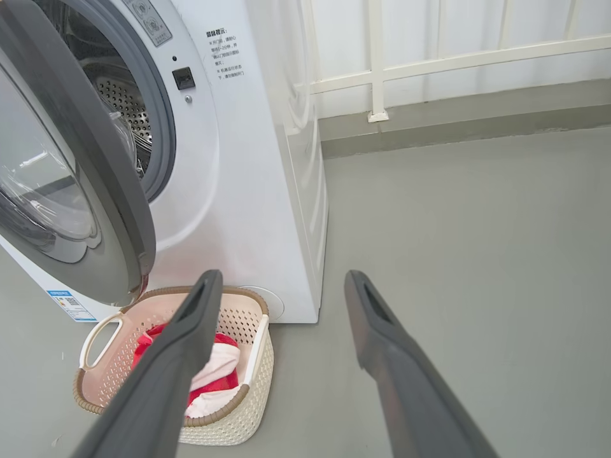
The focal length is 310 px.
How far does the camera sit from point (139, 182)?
247mm

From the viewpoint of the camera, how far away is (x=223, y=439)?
1.268 feet

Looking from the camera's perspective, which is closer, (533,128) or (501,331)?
(501,331)

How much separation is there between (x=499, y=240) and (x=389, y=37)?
805 millimetres

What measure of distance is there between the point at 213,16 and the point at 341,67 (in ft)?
3.16

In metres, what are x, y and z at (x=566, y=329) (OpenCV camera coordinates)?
(0.402, 0.155, 0.514)

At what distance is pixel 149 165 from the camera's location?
42.4 centimetres

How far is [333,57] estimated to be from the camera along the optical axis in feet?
3.73

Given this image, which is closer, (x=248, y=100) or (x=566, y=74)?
(x=248, y=100)

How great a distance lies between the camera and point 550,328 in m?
0.52

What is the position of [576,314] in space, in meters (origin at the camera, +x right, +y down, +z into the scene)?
(0.431, 0.136, 0.530)

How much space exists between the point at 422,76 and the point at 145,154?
1160 millimetres

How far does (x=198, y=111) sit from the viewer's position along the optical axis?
37.2 centimetres

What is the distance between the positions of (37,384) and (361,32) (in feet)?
4.43

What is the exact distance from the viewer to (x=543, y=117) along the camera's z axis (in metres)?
1.04

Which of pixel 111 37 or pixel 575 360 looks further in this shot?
pixel 575 360

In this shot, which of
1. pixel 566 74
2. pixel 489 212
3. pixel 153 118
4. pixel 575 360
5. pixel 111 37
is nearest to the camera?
pixel 111 37

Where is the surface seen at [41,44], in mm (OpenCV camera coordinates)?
(-164, -115, 173)

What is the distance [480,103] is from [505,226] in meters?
0.64

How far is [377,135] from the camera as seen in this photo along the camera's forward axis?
110.7cm

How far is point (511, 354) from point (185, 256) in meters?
0.53

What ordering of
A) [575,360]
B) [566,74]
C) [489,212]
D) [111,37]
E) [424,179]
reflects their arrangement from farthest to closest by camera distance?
1. [566,74]
2. [424,179]
3. [489,212]
4. [575,360]
5. [111,37]

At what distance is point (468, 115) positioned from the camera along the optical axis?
1.10 m
